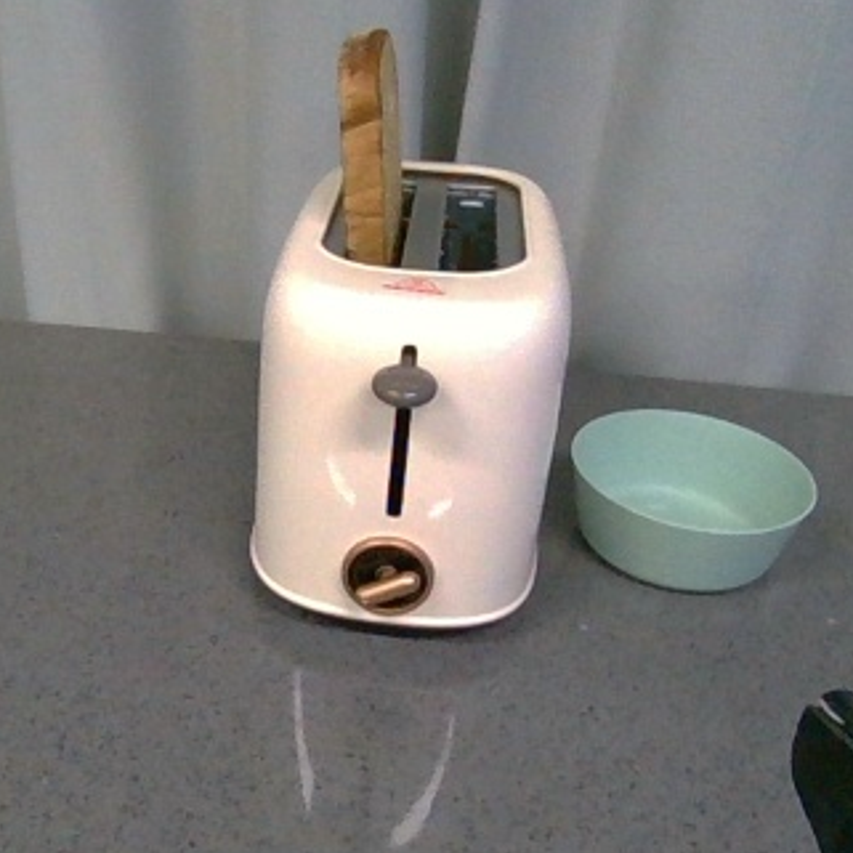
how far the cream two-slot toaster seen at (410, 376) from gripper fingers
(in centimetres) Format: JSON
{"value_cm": 29.6}
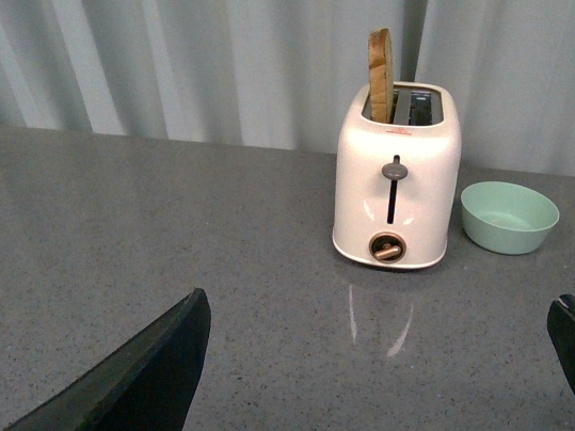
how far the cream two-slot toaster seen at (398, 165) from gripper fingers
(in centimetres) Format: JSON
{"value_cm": 29.9}
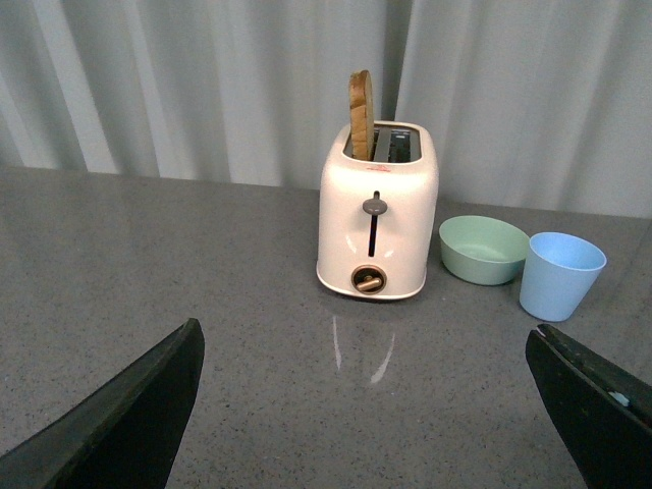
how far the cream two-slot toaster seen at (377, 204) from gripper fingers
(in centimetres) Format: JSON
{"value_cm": 29.8}
